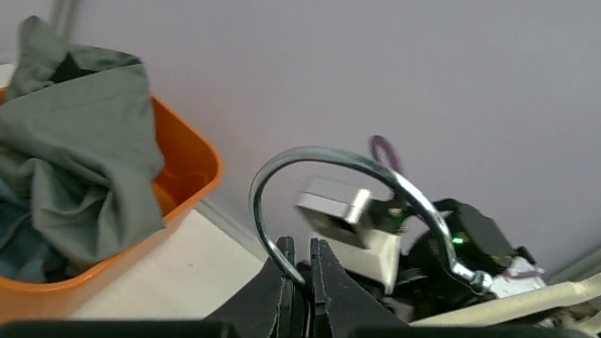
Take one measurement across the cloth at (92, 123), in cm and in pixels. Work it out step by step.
Actual span ~ 24.1 cm
Edge pixels: (10, 188), (146, 82)
Span in pixels = sqrt((146 - 10)**2 + (188 - 82)**2) = 172 px
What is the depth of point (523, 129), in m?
0.652
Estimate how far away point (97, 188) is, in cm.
50.7
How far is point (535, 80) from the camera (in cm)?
61.4
